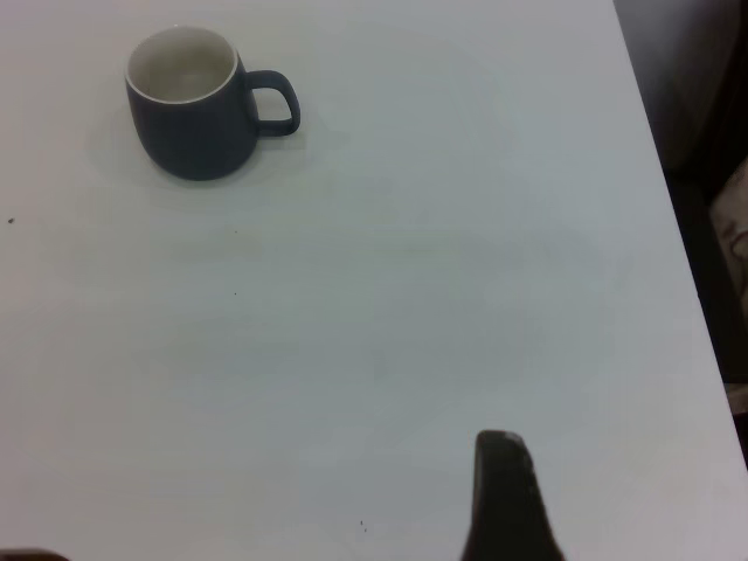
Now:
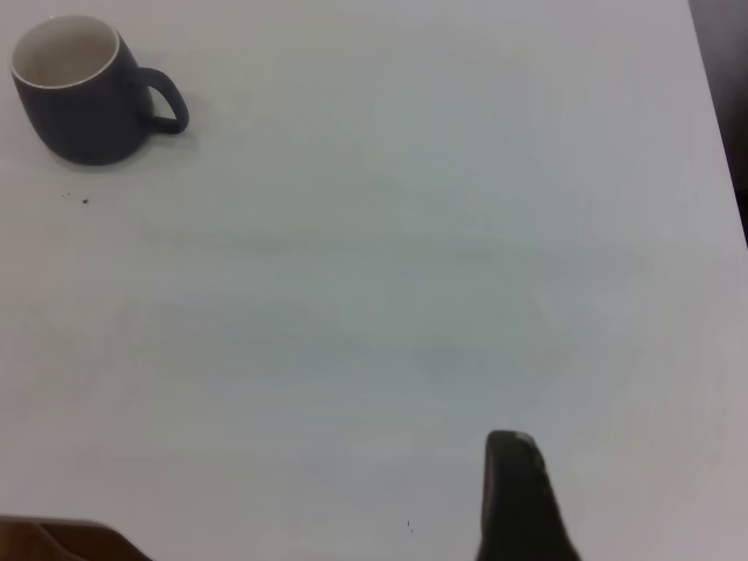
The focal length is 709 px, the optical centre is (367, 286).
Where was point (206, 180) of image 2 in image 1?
[134, 189]
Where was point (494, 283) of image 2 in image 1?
[434, 276]
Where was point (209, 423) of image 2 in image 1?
[152, 439]
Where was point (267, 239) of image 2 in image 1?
[201, 246]
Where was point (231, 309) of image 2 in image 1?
[168, 320]
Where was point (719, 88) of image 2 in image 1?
[647, 68]
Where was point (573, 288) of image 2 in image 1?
[511, 276]
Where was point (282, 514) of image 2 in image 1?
[231, 526]
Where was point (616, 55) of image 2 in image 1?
[541, 42]
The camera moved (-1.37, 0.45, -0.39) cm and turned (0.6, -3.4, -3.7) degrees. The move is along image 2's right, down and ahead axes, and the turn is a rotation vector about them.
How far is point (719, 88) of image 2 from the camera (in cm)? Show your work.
Same point in image 1: (647, 68)
Lens distortion: small
With the camera's turn undone = (647, 68) rotated by (-0.6, 3.4, 3.7) degrees = (710, 91)
Parallax in x = 710 − 719 = -9 px, too small to triangulate
Depth by eye ≈ 96.3 cm
